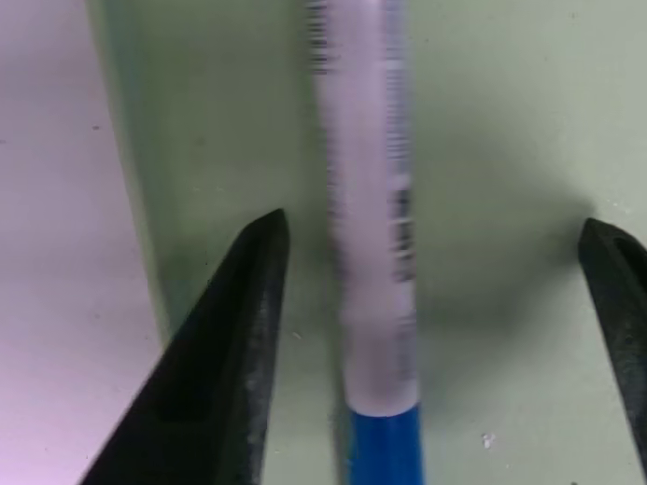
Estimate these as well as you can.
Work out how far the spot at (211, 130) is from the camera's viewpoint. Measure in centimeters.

Estimated at 11.9 cm.

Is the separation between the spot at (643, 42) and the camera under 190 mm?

yes

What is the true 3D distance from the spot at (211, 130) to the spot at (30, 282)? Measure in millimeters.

~53 mm

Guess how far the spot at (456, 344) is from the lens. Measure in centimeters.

I'd say 12.7 cm.

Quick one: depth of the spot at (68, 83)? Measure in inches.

Its depth is about 4.7 in.

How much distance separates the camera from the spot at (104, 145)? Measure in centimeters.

It's roughly 12.3 cm from the lens.

